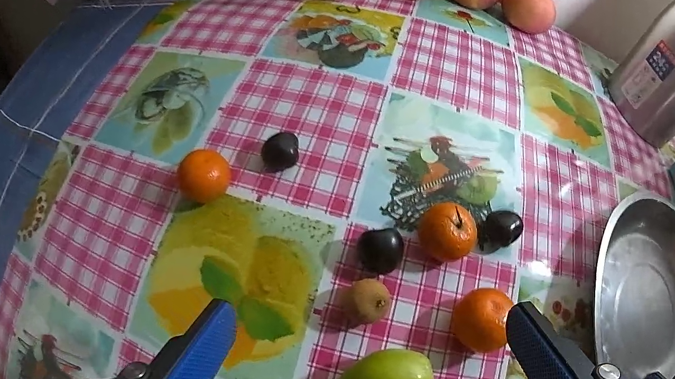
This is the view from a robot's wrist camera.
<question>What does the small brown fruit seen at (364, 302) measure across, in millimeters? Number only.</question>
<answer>27</answer>
